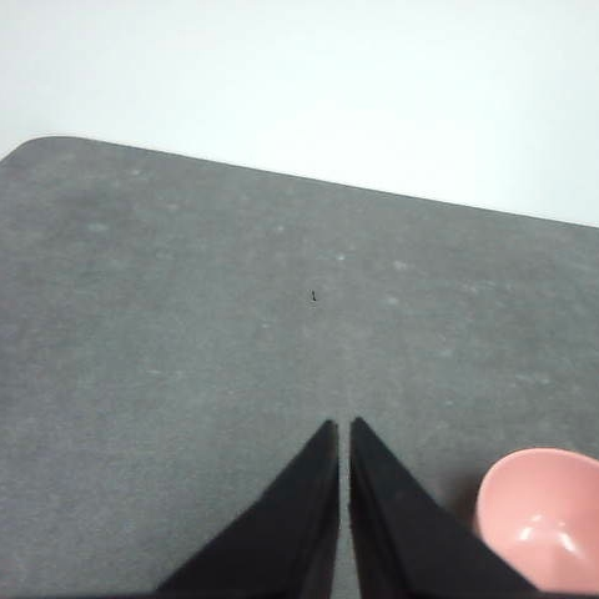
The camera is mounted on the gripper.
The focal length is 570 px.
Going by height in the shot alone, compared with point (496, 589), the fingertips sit higher.
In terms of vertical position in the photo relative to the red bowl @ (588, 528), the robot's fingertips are further up.
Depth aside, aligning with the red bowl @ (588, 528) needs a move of 144 mm to the right and 176 mm down.
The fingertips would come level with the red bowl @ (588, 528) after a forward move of 166 mm.
